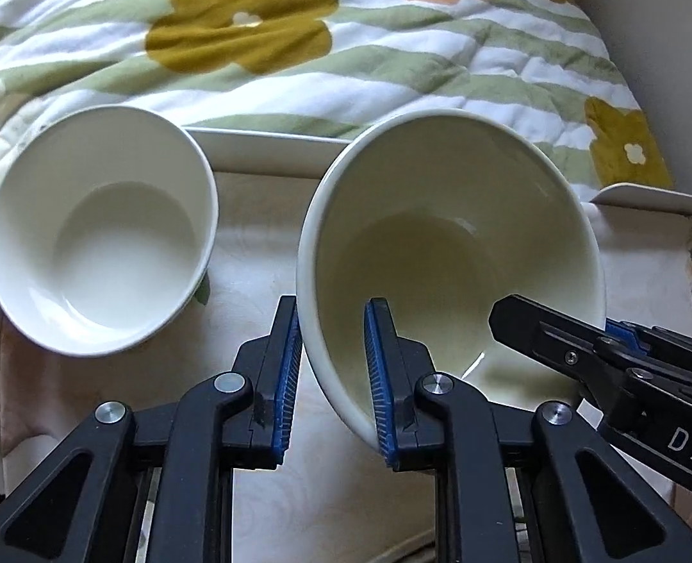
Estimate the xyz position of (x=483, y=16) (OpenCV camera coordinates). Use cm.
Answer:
(25.8, -46.5, 56.3)

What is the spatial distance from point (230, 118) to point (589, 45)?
779 millimetres

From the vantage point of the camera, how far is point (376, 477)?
0.182 metres

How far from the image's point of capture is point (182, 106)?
1.276ft

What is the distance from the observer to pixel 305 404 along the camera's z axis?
182 millimetres

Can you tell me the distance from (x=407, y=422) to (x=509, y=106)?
58.3 cm

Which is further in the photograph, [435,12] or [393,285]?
[435,12]

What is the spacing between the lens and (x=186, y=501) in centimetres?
5.2

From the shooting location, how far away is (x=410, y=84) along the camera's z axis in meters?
0.466

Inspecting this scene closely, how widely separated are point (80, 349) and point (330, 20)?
0.540 metres

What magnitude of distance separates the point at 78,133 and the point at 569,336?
0.704 ft

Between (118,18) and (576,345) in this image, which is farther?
(118,18)

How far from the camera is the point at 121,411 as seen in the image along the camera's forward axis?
72mm

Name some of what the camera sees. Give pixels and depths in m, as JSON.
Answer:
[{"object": "white bowl", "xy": [100, 240], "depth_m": 0.175}, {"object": "flowered quilt", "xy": [238, 22], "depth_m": 0.441}, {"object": "cream bowl", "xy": [450, 240], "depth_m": 0.157}]

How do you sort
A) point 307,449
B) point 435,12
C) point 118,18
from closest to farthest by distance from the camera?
point 307,449 → point 118,18 → point 435,12

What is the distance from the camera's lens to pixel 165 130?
147mm

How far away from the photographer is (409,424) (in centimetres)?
7.7

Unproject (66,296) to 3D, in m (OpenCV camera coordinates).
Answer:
(-0.141, 0.014, 0.164)
